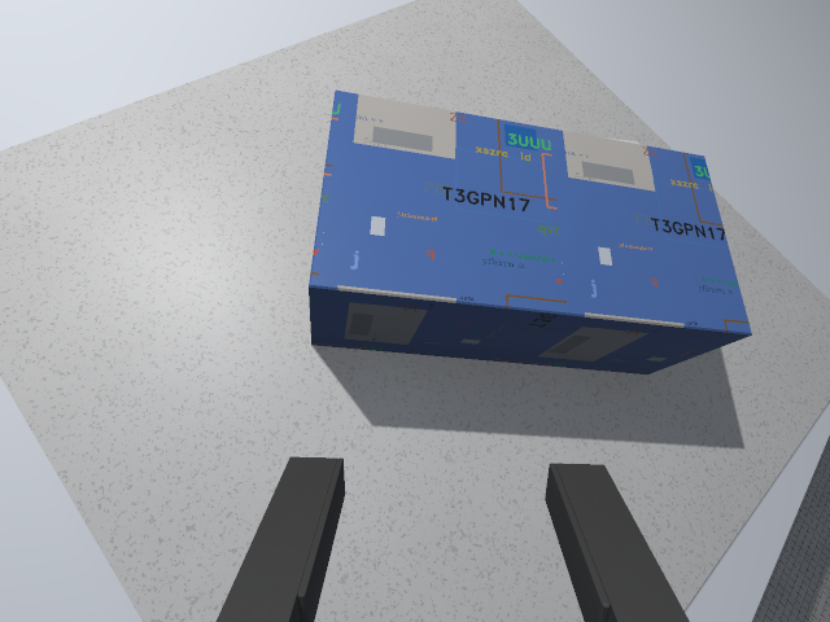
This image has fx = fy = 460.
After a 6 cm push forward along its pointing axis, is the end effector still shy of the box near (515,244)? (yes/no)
yes
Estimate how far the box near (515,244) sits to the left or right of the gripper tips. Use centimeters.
Just about 3.5 cm to the right.
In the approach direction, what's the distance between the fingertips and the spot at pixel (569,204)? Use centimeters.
Close to 13.8 cm.
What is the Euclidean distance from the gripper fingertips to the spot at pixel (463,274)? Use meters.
Close to 0.102 m.
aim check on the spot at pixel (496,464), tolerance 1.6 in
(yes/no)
no
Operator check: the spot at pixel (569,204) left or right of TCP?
That's right.
